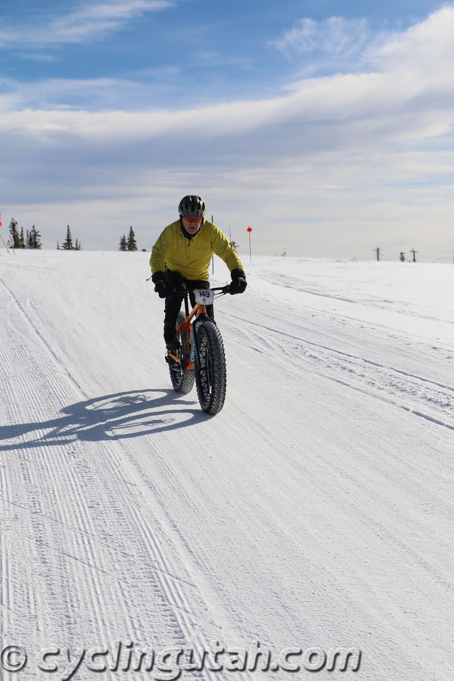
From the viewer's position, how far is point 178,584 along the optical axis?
227cm

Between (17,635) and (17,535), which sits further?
(17,535)

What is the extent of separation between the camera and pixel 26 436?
400 cm

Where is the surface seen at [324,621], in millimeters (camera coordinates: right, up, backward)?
(437, -1260, -2043)

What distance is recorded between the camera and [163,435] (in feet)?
13.4

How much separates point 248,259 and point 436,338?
21.9m

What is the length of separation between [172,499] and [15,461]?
1379 mm

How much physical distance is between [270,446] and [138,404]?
5.63ft

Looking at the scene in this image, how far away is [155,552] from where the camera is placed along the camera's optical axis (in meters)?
2.48

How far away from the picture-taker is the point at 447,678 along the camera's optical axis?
1778 mm

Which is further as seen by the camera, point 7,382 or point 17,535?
point 7,382

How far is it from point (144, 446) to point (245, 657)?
2.13m

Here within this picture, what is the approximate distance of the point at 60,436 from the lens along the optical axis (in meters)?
4.02

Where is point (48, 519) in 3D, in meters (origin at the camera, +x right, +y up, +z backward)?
(-1.09, -1.09, -2.77)

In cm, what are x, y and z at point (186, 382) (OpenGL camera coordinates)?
(-47, -48, -526)

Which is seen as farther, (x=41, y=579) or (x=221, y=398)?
(x=221, y=398)

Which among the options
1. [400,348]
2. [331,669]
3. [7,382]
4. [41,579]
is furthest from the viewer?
[400,348]

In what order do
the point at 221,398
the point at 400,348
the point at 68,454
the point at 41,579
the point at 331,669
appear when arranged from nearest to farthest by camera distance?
the point at 331,669 → the point at 41,579 → the point at 68,454 → the point at 221,398 → the point at 400,348

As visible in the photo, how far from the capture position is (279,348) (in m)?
6.87

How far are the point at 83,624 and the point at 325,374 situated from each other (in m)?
4.14

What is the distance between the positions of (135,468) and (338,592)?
175cm

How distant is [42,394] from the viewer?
4973 millimetres

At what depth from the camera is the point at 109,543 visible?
8.38 ft
